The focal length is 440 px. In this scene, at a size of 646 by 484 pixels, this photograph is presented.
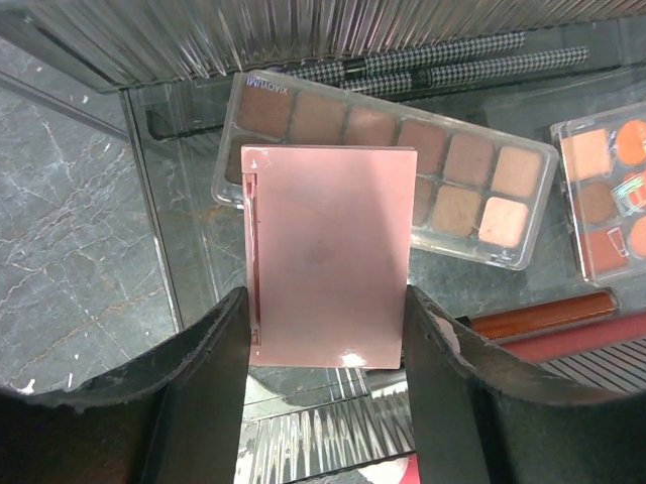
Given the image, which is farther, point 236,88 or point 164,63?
point 236,88

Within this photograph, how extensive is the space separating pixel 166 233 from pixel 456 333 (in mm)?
174

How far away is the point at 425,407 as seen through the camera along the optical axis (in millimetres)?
110

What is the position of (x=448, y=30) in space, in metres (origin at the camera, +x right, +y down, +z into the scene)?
(0.035, -0.059, 0.120)

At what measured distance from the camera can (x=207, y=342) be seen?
3.77 inches

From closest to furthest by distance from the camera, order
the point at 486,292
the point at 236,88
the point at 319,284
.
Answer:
the point at 319,284
the point at 236,88
the point at 486,292

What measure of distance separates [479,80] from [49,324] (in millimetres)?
261

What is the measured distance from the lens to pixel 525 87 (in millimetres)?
235

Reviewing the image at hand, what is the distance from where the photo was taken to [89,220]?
0.748 feet

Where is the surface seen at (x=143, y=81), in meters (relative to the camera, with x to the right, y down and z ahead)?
(-0.048, -0.044, 0.118)

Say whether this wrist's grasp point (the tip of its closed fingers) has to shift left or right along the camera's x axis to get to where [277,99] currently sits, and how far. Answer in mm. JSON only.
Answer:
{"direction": "left", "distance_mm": 19}

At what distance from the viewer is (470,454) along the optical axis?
0.247 ft

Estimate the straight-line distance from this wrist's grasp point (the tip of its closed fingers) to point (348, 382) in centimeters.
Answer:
10.8

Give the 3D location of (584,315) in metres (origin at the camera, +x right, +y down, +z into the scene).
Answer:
(0.110, 0.031, 0.180)

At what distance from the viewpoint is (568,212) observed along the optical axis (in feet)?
0.591

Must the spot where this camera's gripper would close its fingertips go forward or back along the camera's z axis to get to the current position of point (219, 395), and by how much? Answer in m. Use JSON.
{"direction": "back", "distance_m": 0.052}

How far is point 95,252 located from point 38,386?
7.7cm

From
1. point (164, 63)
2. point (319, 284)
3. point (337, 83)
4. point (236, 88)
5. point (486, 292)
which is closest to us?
point (164, 63)

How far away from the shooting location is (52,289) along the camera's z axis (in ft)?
0.751

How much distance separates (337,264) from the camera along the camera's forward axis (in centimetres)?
13.4

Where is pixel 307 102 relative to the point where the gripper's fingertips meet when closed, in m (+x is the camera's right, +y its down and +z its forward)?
(-0.007, -0.072, 0.016)

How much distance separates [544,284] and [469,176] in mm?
108

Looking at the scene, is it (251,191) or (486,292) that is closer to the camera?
(251,191)

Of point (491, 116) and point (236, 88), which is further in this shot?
point (491, 116)

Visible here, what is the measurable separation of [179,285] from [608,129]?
21.3 cm

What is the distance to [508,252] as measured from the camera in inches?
7.05

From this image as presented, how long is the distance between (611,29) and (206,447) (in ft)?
0.930
